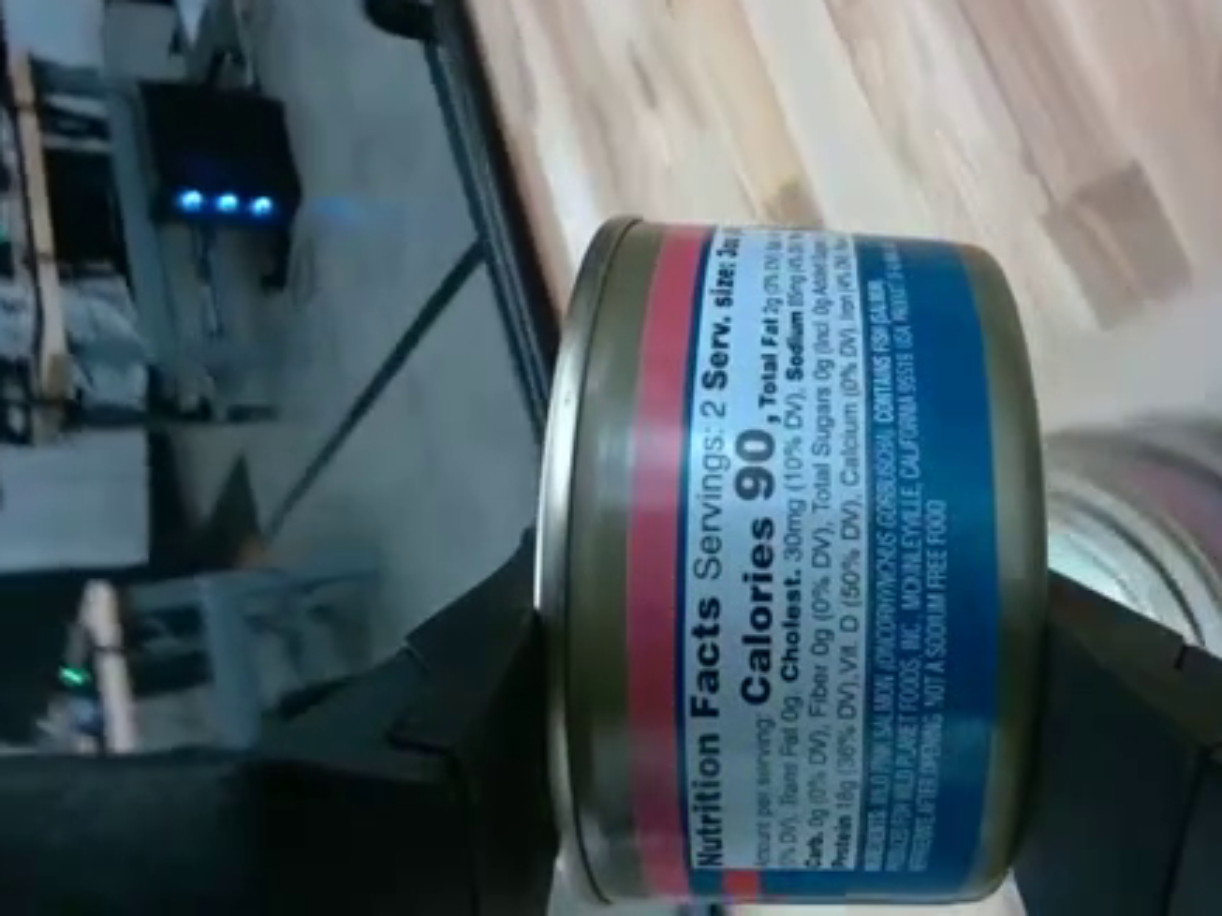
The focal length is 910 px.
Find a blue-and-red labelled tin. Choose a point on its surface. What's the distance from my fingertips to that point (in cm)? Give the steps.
Where the fingertips would meet: at (758, 577), depth ≈ 11.0 cm
Blue-and-red labelled tin: at (793, 566), depth ≈ 8.1 cm
Ahead = object depth − fingertip depth = 8.1 − 11.0 = -2.9 cm
Right of the fingertips ≈ 0.1 cm
Down from the fingertips ≈ -0.6 cm
Straight-line distance = √(ahead² + right² + down²) = √((-2.9)² + 0.1² + (-0.6)²) = 3.0 cm
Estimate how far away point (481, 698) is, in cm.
6.5
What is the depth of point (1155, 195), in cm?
30.8
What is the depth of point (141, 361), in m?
3.655
